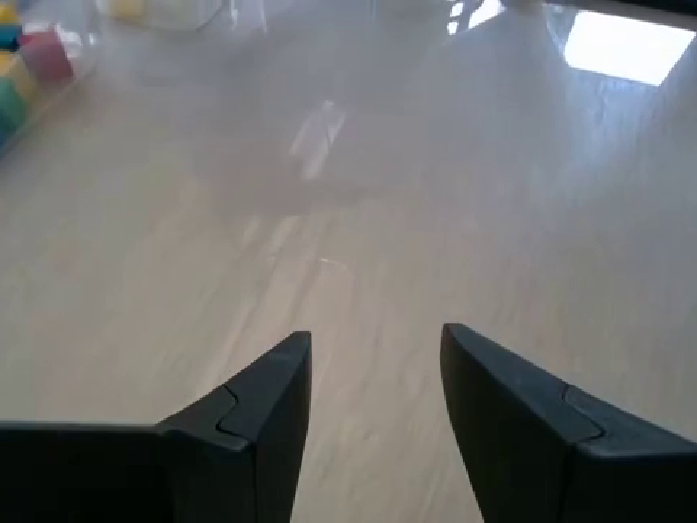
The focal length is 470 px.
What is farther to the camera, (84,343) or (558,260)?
(558,260)

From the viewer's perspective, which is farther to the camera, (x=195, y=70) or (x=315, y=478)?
(x=195, y=70)

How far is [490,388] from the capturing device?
79mm

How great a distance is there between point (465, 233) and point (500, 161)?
0.09 meters

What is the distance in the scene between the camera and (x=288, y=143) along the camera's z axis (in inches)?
15.07

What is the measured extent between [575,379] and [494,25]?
0.40 meters

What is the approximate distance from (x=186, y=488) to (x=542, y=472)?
0.05 m

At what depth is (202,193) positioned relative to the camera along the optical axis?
0.34 meters

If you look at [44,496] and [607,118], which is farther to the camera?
[607,118]

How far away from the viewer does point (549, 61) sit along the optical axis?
48.5 centimetres

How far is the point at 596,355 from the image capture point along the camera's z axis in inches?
11.69

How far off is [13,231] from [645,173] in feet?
1.59

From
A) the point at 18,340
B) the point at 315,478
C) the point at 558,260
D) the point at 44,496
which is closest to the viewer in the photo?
the point at 44,496

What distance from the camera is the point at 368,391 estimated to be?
268mm

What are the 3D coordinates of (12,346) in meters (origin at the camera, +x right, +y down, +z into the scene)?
(-0.198, 0.050, 0.261)

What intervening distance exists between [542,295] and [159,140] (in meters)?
0.31

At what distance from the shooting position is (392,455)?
25.0 centimetres

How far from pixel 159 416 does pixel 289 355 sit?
7.82 inches

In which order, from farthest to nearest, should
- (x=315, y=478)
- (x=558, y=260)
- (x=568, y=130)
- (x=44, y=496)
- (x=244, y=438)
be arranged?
(x=568, y=130)
(x=558, y=260)
(x=315, y=478)
(x=244, y=438)
(x=44, y=496)

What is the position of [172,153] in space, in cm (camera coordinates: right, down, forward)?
(-14.0, -8.6, 36.4)

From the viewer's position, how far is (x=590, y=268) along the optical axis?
33.6 centimetres

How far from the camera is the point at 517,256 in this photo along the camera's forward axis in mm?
336

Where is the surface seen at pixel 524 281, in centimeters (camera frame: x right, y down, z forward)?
(11.8, 1.3, 32.4)
